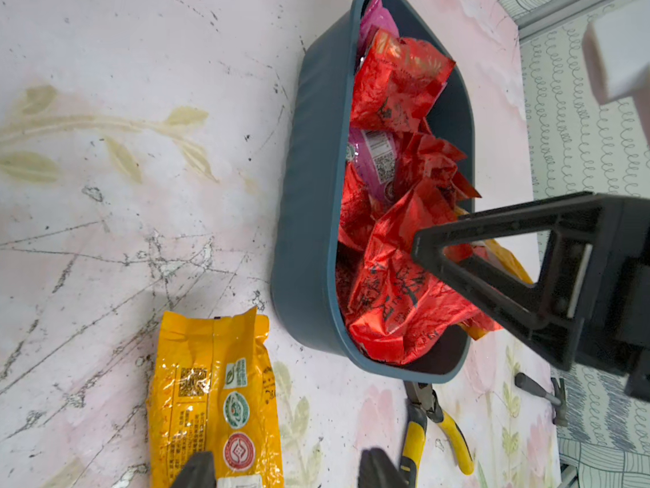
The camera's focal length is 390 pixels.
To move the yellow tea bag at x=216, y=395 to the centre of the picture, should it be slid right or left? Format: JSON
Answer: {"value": "right"}
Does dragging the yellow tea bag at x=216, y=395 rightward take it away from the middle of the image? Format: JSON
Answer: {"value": "no"}
